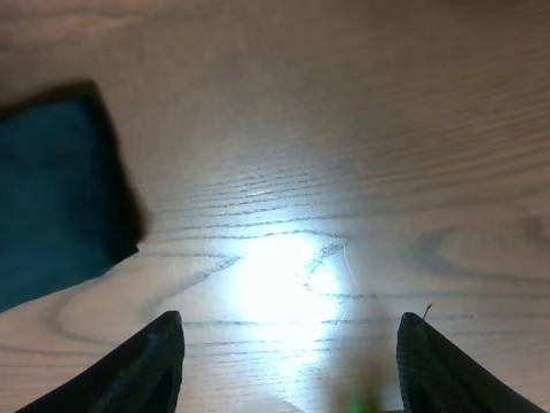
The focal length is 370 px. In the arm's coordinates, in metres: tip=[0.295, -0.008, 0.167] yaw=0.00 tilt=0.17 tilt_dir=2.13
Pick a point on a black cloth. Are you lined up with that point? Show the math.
Black cloth: pixel (33, 219)
Where the gripper would land: (316, 183)
Offset right in the picture ≈ -0.199 m
Offset up in the picture ≈ -0.024 m
Picture right, in the arm's axes = (cos(yaw), sin(yaw)) = (cos(0.00), sin(0.00)) = (1.000, 0.000)
Picture up, in the arm's axes = (-sin(yaw), cos(yaw)) = (0.000, 1.000)
Move = offset right × picture right + offset up × picture up = -0.199 × (1.000, 0.000) + (-0.024) × (0.000, 1.000) = (-0.199, -0.024) m
New position = tip + move = (0.295, -0.008) + (-0.199, -0.024) = (0.096, -0.032) m
Distance to move = √((-0.199)² + (-0.024)²) = 0.200 m
Lined up (within 0.02 m)? 0.200 ≥ 0.02, so no
